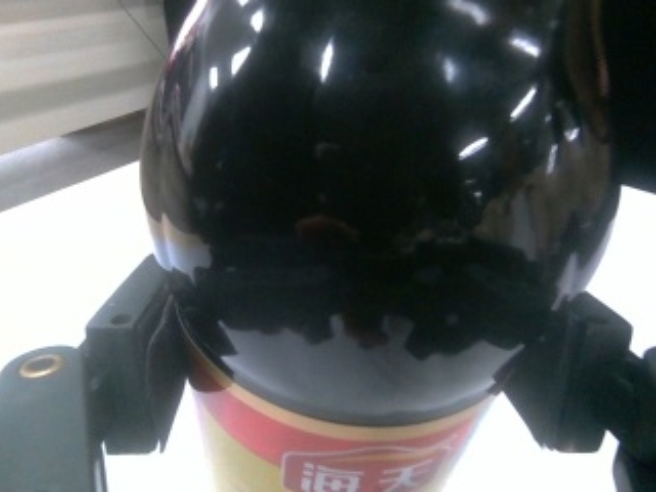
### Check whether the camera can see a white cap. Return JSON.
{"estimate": false}

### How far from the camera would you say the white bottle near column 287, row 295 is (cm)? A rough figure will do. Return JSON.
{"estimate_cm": null}

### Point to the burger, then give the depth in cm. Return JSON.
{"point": null, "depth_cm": null}

